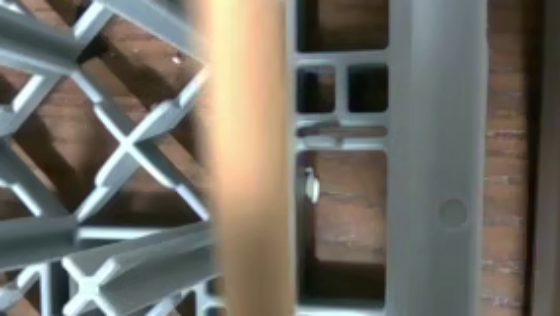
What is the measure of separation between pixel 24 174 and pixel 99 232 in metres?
0.031

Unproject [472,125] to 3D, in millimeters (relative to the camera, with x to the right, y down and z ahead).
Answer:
(24, -4, 83)

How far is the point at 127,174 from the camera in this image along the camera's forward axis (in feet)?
0.594

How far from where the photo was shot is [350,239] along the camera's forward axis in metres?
0.174

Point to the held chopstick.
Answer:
[237,172]

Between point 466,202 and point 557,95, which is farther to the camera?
point 557,95

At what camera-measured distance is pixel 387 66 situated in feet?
0.551

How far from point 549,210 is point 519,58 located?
0.132 ft

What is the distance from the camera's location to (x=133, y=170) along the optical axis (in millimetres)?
180

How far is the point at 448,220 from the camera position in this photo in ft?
0.271

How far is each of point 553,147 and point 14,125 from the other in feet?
0.497

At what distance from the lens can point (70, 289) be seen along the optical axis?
0.599 ft

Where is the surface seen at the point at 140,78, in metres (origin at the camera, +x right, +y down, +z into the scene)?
(-0.042, -0.023, 0.194)

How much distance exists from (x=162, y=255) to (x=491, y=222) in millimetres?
93

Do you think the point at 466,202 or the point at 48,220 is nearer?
the point at 466,202

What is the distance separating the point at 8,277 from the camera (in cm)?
19.3

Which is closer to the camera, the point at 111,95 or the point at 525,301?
the point at 525,301

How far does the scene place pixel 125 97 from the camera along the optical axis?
0.197 m
